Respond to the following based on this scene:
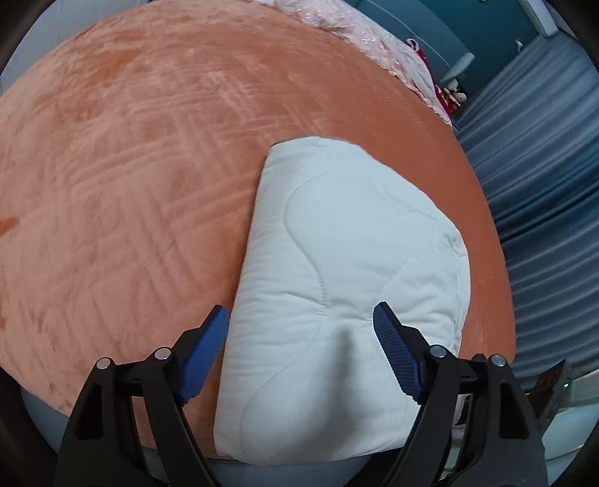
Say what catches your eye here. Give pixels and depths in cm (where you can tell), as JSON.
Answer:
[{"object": "white quilt", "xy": [337, 292]}, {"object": "blue curtain", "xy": [543, 169]}, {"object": "orange blanket", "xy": [131, 187], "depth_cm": 18.2}]

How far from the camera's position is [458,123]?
5.003 feet

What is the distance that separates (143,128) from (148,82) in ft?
0.404

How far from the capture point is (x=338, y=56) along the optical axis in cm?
65.1

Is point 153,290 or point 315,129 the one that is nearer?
point 153,290

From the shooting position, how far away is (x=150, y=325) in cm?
14.9

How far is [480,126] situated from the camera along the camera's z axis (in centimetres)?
127.2

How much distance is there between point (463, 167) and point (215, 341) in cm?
110.7

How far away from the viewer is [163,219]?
0.616ft

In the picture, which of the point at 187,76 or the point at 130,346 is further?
the point at 187,76

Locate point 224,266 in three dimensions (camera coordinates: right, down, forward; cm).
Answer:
(-6.8, 2.0, 20.0)

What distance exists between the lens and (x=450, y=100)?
4.728ft

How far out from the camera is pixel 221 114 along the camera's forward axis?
27.3 cm

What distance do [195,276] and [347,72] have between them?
0.745 m

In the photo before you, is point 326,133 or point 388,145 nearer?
point 326,133

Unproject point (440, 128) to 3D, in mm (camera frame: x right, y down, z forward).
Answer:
(693, -572, 884)

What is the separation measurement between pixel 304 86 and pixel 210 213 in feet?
1.214

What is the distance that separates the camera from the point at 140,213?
17.9 cm
